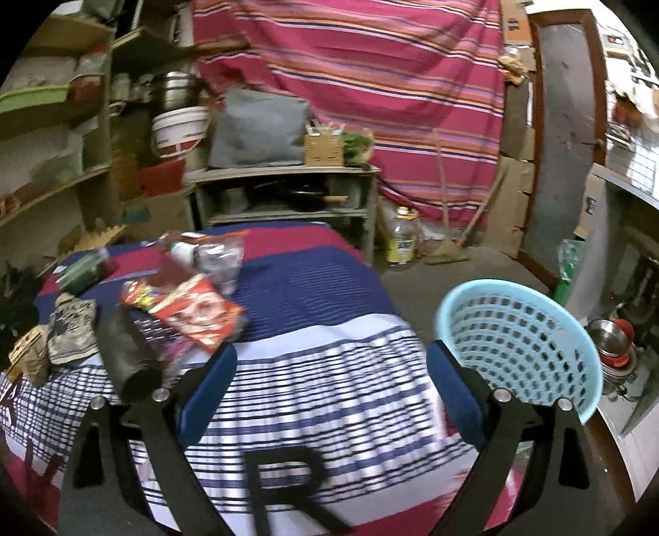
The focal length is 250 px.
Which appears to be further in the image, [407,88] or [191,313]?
[407,88]

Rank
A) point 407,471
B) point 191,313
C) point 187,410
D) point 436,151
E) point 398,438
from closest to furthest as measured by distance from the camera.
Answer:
point 187,410, point 407,471, point 398,438, point 191,313, point 436,151

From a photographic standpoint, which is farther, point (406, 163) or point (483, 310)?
point (406, 163)

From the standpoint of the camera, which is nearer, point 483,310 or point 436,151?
point 483,310

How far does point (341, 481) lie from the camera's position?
13.0cm

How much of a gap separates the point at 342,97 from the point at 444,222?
94.9 centimetres

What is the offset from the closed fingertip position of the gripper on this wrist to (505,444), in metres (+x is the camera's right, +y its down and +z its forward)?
(0.044, 0.008, -0.088)

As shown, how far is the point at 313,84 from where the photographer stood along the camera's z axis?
103.8 centimetres

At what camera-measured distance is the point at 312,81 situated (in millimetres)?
1027

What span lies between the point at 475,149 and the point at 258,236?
60.12 inches

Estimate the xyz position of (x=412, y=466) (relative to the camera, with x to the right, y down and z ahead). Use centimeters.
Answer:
(5.8, 13.7, 13.2)

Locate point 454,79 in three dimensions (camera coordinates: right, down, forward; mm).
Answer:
(739, -1137, 1055)

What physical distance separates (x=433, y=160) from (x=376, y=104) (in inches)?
19.02

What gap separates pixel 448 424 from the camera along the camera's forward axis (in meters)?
0.156

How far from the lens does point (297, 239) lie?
436 millimetres

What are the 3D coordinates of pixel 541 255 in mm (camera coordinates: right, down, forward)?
(1379, -100, 1228)

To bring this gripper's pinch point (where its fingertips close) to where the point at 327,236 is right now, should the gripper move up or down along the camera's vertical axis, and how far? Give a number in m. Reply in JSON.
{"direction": "up", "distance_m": 0.099}

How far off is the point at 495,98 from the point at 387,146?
34.54 inches

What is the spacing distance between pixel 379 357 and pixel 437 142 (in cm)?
149.0

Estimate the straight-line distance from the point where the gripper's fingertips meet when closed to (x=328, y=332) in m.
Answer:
0.128

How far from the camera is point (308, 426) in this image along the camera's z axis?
0.548 ft

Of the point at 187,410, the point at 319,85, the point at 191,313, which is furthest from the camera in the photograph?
the point at 319,85

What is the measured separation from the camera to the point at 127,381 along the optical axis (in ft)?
0.444

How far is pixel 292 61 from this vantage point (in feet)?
3.139

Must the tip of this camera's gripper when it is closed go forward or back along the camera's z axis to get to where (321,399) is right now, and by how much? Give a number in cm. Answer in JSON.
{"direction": "forward", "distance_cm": 5.7}

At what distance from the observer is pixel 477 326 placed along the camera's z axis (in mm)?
342

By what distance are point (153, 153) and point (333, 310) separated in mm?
1247
